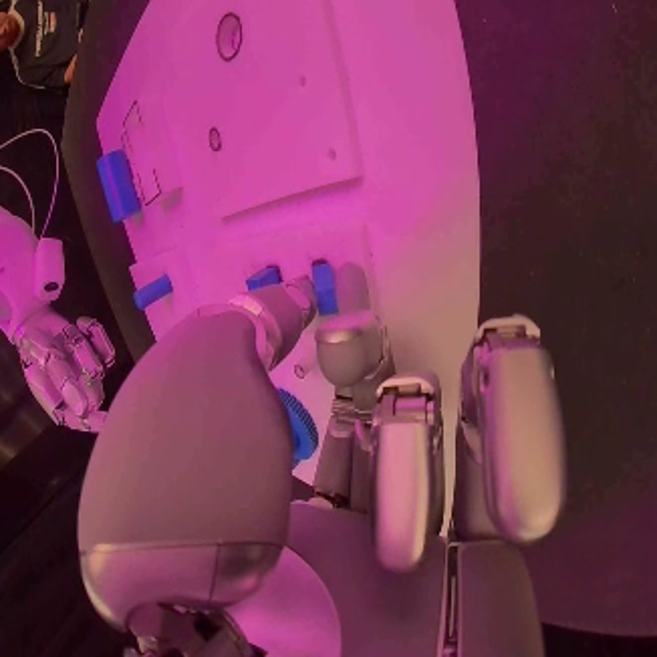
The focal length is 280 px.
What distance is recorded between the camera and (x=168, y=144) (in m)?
0.174

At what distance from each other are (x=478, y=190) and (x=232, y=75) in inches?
5.27

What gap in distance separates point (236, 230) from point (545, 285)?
0.183 metres

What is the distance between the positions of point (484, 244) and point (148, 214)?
0.970ft

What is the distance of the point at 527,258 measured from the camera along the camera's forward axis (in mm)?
101

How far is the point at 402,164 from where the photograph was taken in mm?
110

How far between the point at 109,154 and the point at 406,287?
0.945 feet

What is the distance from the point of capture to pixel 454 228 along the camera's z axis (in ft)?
0.363

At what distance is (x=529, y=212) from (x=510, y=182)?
1.2cm

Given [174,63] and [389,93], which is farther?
[174,63]

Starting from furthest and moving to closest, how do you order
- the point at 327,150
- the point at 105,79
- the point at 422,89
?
the point at 105,79 > the point at 327,150 > the point at 422,89

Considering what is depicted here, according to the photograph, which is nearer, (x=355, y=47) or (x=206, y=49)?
(x=355, y=47)

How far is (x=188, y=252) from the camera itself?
227 mm

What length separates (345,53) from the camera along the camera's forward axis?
0.098m

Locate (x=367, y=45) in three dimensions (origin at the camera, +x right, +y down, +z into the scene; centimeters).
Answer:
(1.8, -9.5, 9.2)

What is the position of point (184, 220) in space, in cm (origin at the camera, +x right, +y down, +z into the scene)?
(-12.2, -7.6, 21.0)

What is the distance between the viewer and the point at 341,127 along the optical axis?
0.366ft

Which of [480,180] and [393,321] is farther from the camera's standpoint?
[393,321]

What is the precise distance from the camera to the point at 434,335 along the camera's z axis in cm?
13.7

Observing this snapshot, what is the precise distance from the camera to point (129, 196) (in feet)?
0.732

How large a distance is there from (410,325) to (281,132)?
0.104 meters

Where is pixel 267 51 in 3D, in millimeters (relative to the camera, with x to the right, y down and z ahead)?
(-28, -111, 109)

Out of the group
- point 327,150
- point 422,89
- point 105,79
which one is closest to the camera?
point 422,89
